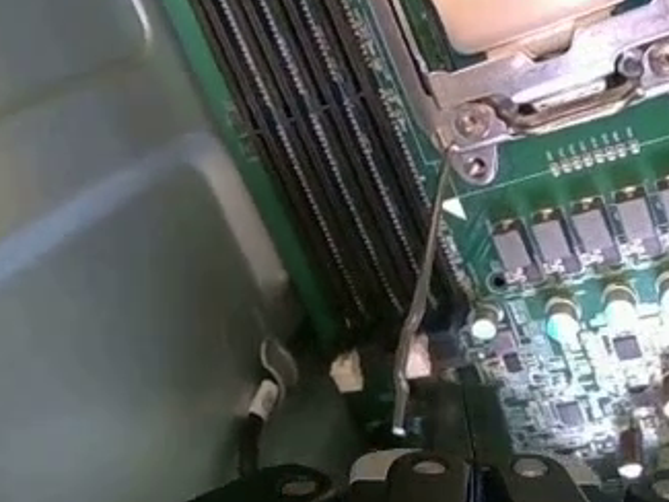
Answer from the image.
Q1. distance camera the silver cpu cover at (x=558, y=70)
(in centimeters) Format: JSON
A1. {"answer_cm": 17.5}

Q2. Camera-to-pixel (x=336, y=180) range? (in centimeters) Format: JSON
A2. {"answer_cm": 21.3}

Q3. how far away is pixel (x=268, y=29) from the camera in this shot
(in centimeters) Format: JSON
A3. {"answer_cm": 19.9}

